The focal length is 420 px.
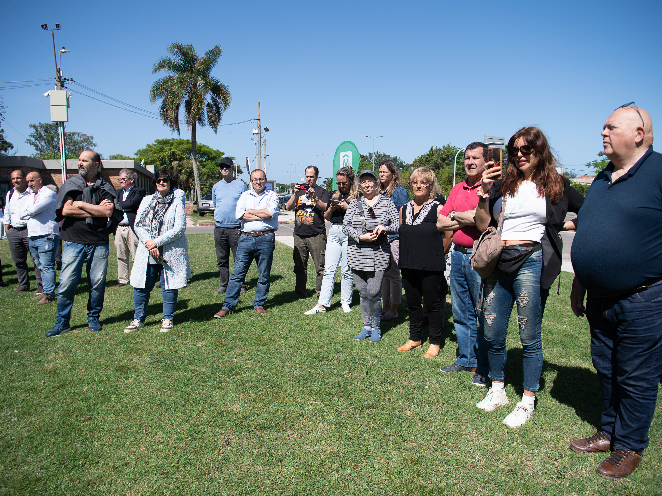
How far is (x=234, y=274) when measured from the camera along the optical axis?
19.8 feet

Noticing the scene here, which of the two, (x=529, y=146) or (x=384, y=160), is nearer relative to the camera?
(x=529, y=146)

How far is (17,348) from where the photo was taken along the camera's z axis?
189 inches

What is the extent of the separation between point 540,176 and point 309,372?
2695 millimetres

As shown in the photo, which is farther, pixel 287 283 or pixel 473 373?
pixel 287 283

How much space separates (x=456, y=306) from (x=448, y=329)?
170 cm

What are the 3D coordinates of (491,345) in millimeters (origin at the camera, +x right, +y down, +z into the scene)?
(1273, 772, 3295)

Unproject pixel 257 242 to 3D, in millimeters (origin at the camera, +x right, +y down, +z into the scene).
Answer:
(-1043, -82, 6048)

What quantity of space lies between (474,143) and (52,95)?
35.8 feet

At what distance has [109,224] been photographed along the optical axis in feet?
17.6

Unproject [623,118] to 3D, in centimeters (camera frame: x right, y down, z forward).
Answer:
(173, -76, 243)

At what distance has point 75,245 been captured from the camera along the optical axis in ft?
17.0

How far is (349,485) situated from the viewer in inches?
99.5

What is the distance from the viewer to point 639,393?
98.8 inches

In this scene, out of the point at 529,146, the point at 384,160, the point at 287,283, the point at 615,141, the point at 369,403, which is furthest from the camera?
the point at 287,283

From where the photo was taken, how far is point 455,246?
153 inches

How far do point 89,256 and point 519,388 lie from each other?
502 centimetres

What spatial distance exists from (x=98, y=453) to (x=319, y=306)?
12.1 ft

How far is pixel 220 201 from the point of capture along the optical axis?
746 centimetres

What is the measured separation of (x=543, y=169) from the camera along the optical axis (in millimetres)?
2960

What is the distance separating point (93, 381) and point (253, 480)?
2.19 meters

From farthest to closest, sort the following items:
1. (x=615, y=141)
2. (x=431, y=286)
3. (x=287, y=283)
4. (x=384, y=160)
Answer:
(x=287, y=283), (x=384, y=160), (x=431, y=286), (x=615, y=141)

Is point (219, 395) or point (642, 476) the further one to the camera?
point (219, 395)
